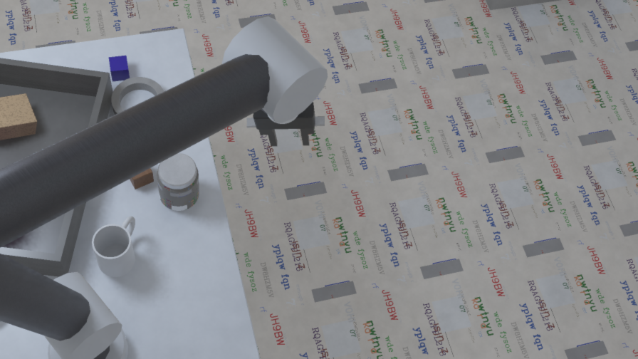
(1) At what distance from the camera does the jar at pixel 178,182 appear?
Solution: Looks like 1.49m.
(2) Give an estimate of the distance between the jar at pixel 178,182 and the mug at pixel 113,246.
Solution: I get 0.17m.
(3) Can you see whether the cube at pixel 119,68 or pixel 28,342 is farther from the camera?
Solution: The cube at pixel 119,68 lies farther out.
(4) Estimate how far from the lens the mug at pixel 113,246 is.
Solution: It's 1.52m away.
